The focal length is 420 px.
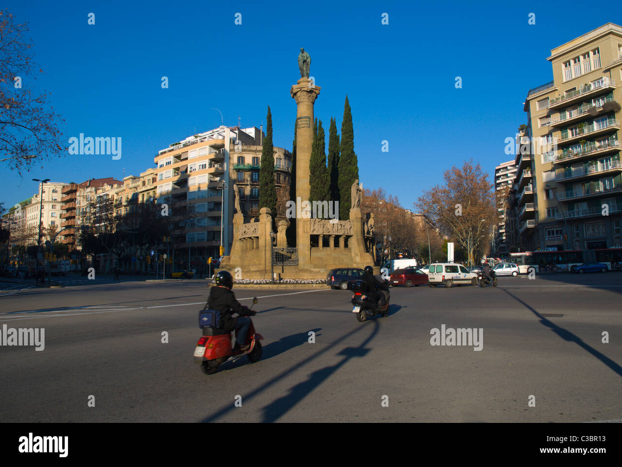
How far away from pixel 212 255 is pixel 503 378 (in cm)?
6853

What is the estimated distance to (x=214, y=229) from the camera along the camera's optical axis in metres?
70.7

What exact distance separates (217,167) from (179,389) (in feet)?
231

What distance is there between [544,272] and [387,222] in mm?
23703

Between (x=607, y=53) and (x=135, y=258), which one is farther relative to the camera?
(x=135, y=258)

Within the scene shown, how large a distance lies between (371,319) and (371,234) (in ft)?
89.1

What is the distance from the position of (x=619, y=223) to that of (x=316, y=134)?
36.3 metres

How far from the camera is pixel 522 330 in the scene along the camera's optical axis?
9439 mm

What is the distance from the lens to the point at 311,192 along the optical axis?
34.4m

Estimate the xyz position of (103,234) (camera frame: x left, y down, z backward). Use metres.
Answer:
(33.44, 0.23, -67.22)

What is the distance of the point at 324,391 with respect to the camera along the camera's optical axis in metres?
5.06

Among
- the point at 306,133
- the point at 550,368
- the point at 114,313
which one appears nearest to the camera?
the point at 550,368

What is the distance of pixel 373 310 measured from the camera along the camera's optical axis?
457 inches

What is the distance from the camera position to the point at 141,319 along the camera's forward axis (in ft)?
40.6

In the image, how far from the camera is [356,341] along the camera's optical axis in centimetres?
857

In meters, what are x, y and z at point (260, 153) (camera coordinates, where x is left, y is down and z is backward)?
(8.94, -14.01, -73.15)

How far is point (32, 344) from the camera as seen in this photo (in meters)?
8.56

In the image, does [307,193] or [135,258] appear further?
[135,258]

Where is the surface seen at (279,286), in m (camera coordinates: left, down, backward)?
(2.13, 3.53, -27.87)

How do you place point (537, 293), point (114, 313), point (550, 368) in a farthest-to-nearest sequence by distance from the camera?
point (537, 293) → point (114, 313) → point (550, 368)

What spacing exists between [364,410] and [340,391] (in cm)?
75

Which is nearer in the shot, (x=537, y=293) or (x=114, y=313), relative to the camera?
(x=114, y=313)

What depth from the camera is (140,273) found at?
75466 millimetres
